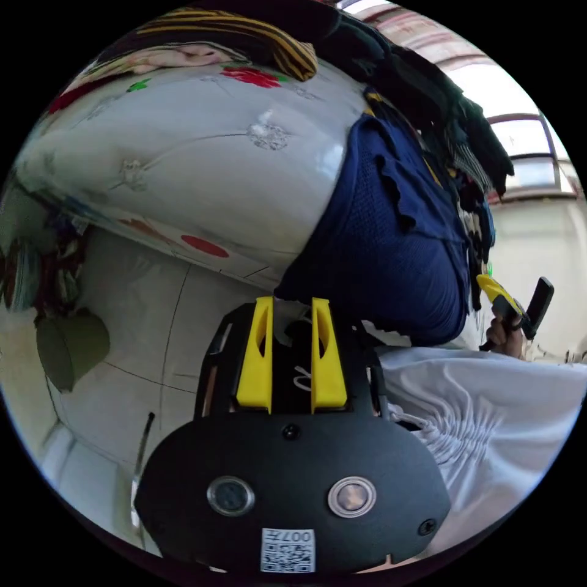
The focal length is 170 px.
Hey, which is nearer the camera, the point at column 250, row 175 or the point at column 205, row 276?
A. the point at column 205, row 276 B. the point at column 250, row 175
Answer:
B
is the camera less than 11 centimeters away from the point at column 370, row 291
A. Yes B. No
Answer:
B
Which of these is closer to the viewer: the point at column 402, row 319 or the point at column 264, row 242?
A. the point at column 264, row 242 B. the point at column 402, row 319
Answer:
A
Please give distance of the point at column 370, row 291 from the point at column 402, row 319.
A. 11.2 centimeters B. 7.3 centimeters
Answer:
A
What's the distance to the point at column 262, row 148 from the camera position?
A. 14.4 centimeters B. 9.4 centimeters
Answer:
B
